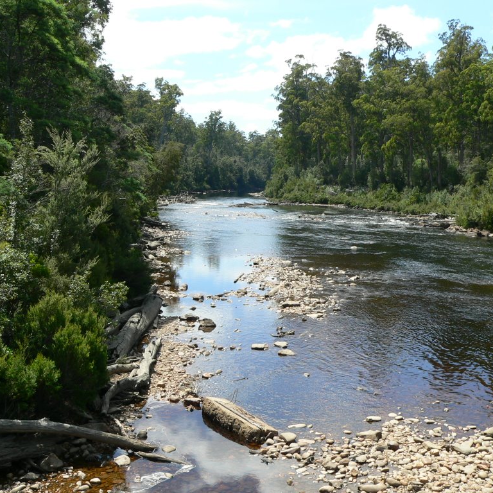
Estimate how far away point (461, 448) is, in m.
8.758
